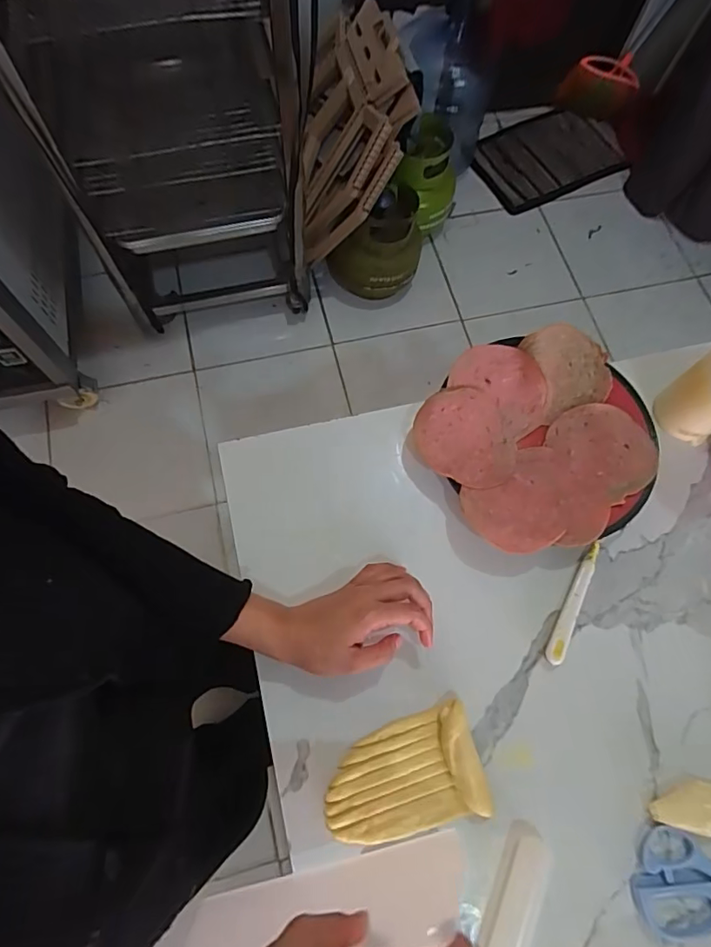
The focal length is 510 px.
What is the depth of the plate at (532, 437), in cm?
50.4
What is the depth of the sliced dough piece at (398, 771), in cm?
40.9
